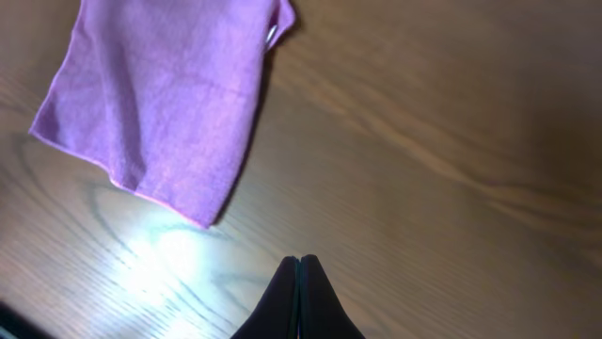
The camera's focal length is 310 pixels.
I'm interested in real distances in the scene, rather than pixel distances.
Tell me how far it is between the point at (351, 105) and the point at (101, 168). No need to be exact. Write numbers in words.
three hundred five millimetres
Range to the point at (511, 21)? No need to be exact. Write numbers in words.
three hundred forty-nine millimetres
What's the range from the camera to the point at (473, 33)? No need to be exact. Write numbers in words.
three hundred fifty millimetres
